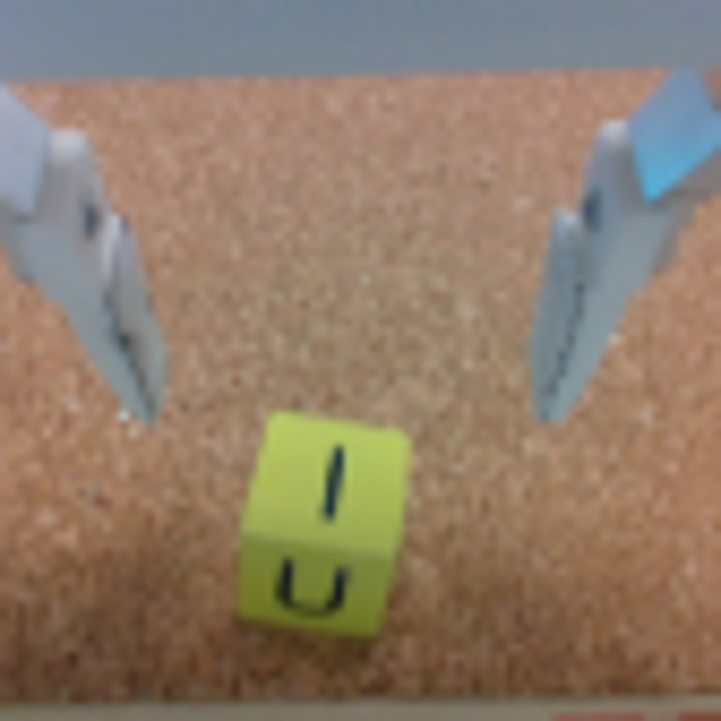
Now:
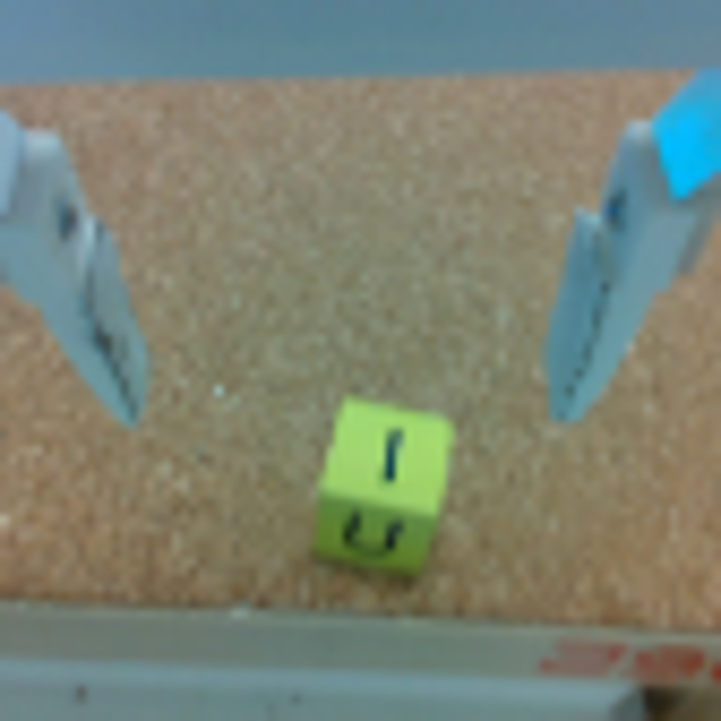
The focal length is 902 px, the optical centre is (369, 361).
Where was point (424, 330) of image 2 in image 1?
[373, 332]
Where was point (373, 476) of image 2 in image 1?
[311, 511]
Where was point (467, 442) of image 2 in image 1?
[431, 464]
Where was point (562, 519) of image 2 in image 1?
[551, 555]
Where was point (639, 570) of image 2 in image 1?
[651, 616]
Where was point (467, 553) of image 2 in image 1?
[437, 606]
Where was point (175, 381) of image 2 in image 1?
[64, 406]
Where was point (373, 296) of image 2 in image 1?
[310, 295]
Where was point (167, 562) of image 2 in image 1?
[44, 641]
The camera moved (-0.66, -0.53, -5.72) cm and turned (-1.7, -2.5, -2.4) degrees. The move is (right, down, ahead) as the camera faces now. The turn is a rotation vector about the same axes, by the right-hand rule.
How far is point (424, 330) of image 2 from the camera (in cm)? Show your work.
Same point in image 1: (373, 332)
Lens distortion: small
With the camera's turn undone = (373, 332) rotated by (1.7, 2.5, 2.4) degrees = (414, 306)
Parallax in y = 306 - 330 = -24 px
Pixels from centre = 306 - 361 = -55 px
Depth = (focal length × move down - pixels from centre × move ahead) / parallax = (902 × (-0.53) - (-55) × (-5.72)) / (-24) = (-478.06 - 314.6) / (-24) = -792.66 / (-24) = 33.0 cm
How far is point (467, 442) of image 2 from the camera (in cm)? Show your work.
Same point in image 1: (431, 464)
Lens distortion: small
With the camera's turn undone = (431, 464) rotated by (1.7, 2.5, 2.4) degrees = (467, 441)
Parallax in y = 441 - 442 = -1 px, too small to triangulate
Estimated depth ≈ 30.6 cm
